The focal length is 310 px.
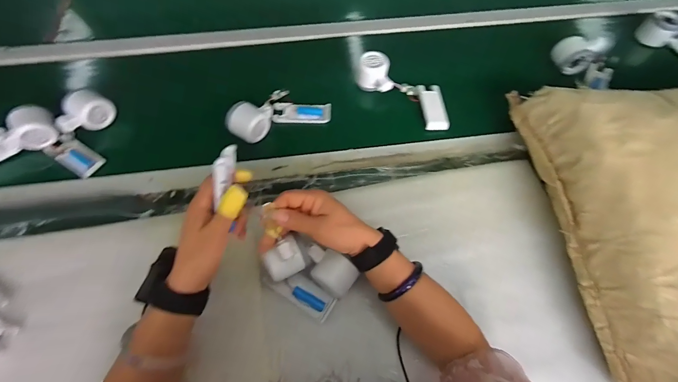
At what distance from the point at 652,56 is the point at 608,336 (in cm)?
68.7

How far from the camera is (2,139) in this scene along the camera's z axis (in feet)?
1.71

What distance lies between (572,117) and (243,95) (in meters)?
0.65

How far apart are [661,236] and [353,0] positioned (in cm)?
73.7

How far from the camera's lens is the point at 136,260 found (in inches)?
17.91

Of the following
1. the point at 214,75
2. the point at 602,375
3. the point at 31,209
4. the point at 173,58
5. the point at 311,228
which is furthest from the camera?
the point at 214,75

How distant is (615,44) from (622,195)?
57.0 cm

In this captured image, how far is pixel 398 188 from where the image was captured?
520mm

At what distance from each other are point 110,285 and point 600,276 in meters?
0.67

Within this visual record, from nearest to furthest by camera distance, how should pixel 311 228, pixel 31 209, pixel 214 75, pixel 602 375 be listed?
pixel 311 228 < pixel 602 375 < pixel 31 209 < pixel 214 75

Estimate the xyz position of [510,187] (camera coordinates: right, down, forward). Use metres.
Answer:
(0.279, -0.005, 0.511)

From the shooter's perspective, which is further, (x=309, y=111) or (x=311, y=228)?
(x=309, y=111)

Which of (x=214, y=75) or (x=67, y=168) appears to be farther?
(x=214, y=75)

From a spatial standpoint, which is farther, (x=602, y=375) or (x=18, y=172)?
(x=18, y=172)

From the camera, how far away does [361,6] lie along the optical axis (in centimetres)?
77.5

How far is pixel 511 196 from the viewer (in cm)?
50.0

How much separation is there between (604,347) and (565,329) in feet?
0.14

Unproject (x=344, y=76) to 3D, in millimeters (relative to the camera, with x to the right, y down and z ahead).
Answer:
(13, -298, 816)

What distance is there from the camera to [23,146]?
536 mm

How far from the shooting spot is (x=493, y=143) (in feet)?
1.88

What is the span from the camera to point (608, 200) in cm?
40.2

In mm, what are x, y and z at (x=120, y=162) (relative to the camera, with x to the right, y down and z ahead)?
(-419, -55, 600)

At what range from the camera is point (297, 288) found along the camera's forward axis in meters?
0.45
